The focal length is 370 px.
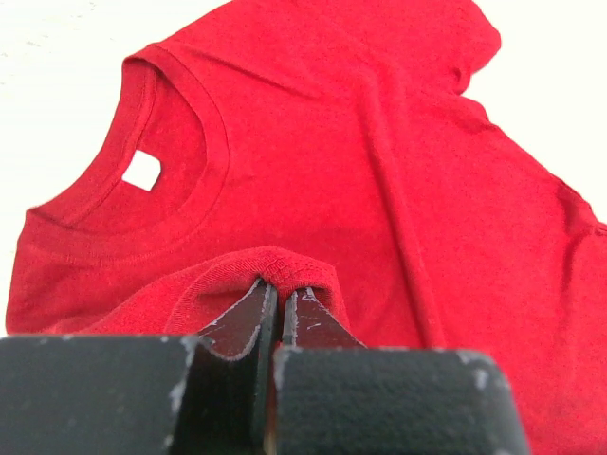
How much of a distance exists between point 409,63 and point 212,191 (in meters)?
0.235

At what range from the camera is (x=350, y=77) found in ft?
1.142

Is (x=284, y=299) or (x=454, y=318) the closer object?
(x=284, y=299)

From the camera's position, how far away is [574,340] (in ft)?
1.286

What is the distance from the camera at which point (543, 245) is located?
1.293ft

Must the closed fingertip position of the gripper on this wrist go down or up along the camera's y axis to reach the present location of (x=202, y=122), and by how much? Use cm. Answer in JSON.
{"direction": "up", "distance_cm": 10.7}

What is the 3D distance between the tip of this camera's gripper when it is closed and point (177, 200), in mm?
184

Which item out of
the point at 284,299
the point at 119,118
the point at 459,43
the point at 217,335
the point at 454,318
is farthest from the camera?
the point at 459,43

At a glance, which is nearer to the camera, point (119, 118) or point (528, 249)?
point (119, 118)

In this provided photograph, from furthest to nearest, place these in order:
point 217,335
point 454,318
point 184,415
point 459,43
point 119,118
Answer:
point 459,43, point 454,318, point 119,118, point 217,335, point 184,415

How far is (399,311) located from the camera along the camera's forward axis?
340mm

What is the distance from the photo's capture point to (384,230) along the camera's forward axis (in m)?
0.344

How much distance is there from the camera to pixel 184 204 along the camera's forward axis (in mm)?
302

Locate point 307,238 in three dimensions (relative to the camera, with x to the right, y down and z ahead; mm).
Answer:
(5, 7, 326)

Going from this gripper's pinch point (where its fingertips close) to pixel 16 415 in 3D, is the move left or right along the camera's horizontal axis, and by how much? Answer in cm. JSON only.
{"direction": "left", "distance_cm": 1.7}

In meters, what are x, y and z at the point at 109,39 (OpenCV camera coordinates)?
(-0.160, -0.158, 0.304)

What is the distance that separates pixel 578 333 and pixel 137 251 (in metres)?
0.448

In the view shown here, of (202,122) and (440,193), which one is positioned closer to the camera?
(202,122)

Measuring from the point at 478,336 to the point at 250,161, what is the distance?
0.274 metres

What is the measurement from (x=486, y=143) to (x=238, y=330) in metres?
0.385

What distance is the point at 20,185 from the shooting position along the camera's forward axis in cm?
27.7

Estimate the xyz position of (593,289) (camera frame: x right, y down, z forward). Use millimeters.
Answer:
(322, 66, 406)

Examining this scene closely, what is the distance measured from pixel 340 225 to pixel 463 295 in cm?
14.4

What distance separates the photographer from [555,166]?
1.358 feet

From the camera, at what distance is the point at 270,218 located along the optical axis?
0.319 metres

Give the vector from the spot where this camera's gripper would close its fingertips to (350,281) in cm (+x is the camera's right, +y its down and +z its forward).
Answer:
(4.9, 2.8, 18.1)

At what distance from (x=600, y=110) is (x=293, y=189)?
39.9cm
